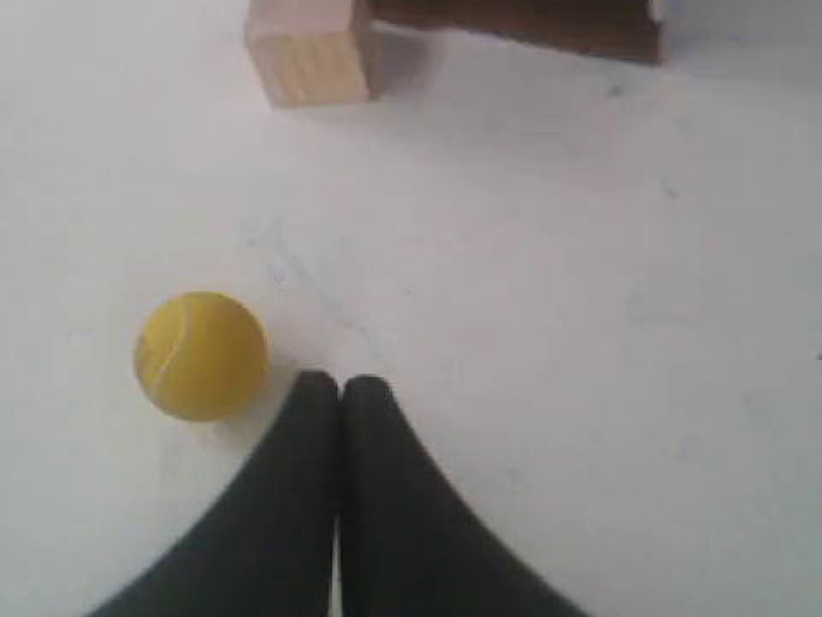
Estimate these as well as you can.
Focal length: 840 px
Approach-axis distance from fingertips to the cube at pixel (310, 31), please. approx. 34.7 cm
whats the distance gripper tips -> the dim yellow tennis ball approx. 24.5 cm
left or right of the gripper, the cube at pixel (310, 31)? left
